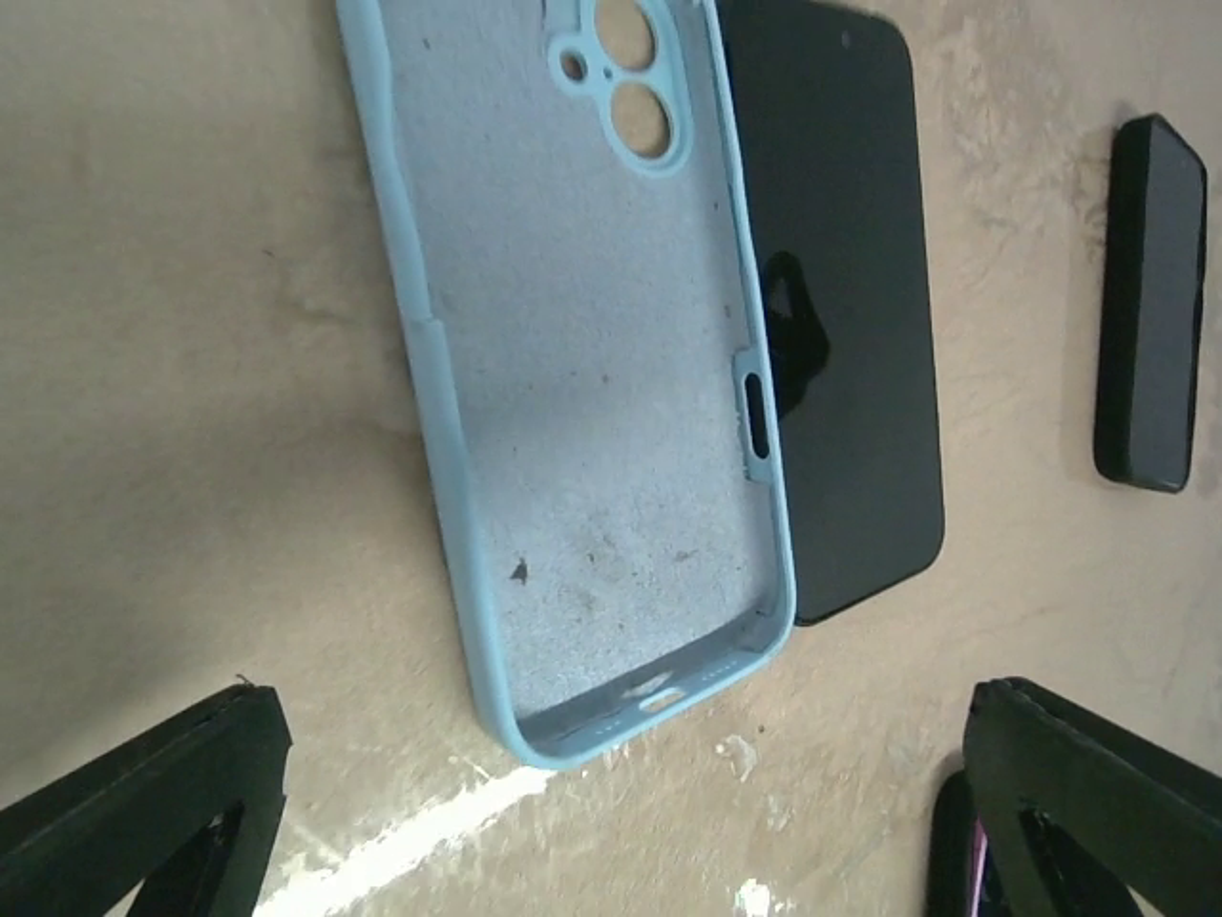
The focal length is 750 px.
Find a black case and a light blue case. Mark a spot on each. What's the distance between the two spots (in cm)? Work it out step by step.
Black case: pixel (1156, 195), depth ≈ 30.0 cm
Light blue case: pixel (579, 291), depth ≈ 14.4 cm
Difference in the image plane ≈ 23.9 cm
Depth difference = 30.0 − 14.4 = 15.6 cm
Total distance = √(difference in the image plane² + depth difference²) = √(23.9² + 15.6²) = 28.5 cm
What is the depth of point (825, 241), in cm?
17.9
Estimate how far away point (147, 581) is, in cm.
10.4
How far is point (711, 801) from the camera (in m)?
0.17
